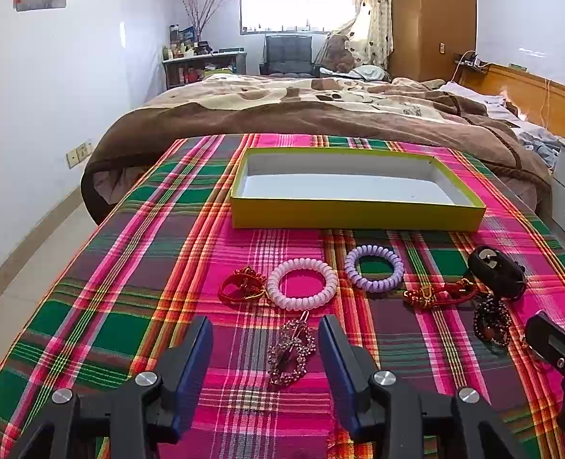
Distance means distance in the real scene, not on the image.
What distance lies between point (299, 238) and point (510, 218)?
1.005 feet

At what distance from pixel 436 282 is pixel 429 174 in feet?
0.747

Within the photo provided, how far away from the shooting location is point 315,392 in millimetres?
150

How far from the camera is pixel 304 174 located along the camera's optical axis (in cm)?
39.3

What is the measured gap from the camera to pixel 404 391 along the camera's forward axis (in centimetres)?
6.9

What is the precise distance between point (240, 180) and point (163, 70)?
2.684 metres

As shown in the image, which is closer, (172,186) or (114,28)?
(172,186)

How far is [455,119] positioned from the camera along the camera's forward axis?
1102mm

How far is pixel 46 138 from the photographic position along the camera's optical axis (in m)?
1.105

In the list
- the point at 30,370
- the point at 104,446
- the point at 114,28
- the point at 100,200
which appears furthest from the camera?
the point at 114,28

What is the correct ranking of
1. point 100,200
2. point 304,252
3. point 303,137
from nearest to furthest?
point 304,252 → point 303,137 → point 100,200

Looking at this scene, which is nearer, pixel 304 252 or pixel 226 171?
pixel 304 252

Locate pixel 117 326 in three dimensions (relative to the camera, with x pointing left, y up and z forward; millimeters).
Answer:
(120, -70, 181)

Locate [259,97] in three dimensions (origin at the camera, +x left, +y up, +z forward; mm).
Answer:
(84, 522, 1070)

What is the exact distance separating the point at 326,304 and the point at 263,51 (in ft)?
10.132

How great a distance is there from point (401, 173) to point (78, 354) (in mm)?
430

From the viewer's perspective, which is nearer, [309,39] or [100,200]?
[100,200]

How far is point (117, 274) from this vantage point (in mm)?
227

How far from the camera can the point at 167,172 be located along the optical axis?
39.7 cm

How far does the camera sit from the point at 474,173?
43.5cm

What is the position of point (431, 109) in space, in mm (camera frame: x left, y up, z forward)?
(-699, 566, 1163)

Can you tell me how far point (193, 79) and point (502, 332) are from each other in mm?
2922

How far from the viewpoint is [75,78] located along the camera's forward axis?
4.044 ft
